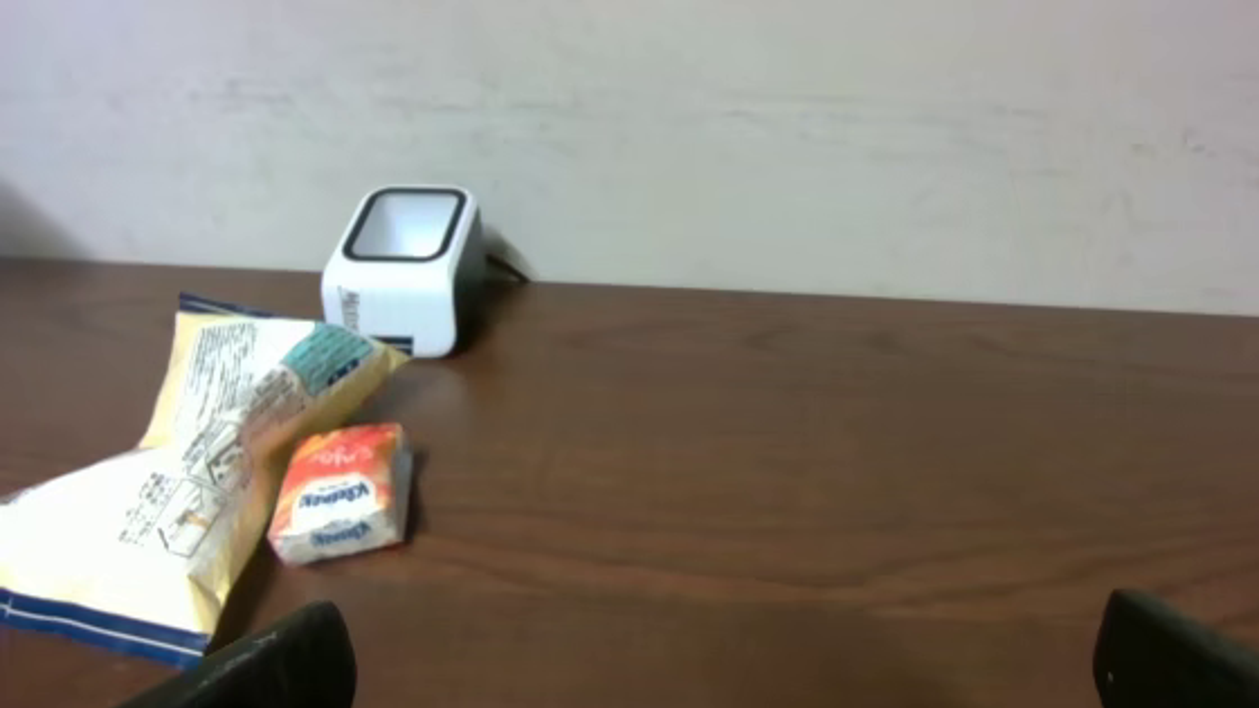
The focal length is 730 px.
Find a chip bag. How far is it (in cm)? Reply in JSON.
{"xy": [131, 536], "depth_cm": 28.1}
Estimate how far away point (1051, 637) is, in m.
0.305
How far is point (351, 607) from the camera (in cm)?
31.0
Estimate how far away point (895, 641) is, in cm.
30.1
